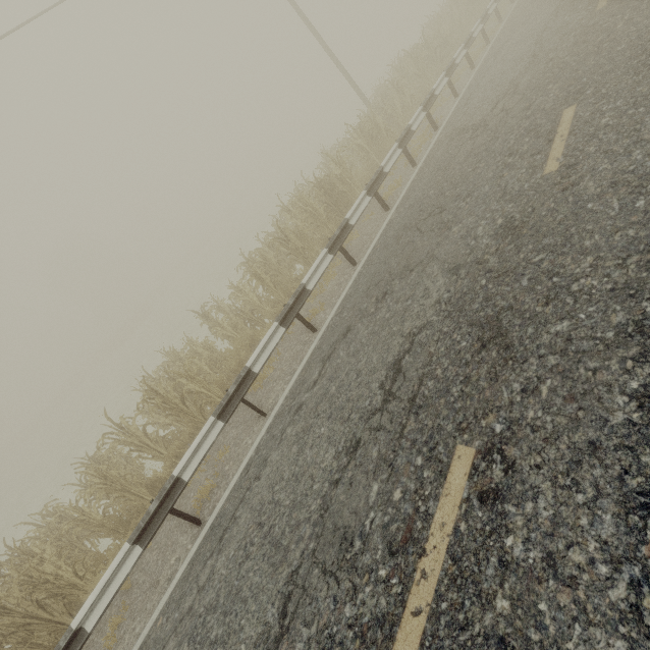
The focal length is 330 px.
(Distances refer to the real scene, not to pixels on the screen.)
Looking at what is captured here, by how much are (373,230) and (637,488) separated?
7360mm

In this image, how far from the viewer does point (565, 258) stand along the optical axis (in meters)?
3.46

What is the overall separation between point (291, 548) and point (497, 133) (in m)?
7.89

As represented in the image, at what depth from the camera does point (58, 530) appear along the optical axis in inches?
293

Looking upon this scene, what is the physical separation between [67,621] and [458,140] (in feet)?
40.9

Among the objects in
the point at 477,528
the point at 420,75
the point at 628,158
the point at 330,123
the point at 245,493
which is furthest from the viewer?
the point at 330,123

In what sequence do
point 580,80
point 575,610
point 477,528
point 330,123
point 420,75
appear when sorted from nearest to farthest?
point 575,610, point 477,528, point 580,80, point 420,75, point 330,123

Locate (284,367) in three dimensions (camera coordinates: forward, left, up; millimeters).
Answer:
(6992, 865, -910)

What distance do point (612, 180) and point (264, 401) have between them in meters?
6.25

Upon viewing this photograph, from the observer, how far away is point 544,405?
2.68 metres

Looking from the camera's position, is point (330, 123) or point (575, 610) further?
point (330, 123)

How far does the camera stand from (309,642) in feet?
9.04

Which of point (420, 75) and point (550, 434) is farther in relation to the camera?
point (420, 75)

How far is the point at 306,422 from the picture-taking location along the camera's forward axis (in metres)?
4.84

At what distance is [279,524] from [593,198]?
5.26 m

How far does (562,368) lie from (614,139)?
345 cm

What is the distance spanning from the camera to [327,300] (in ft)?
25.3

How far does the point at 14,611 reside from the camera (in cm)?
525

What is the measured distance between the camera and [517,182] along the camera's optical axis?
496 centimetres

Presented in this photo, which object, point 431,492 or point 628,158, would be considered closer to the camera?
point 431,492
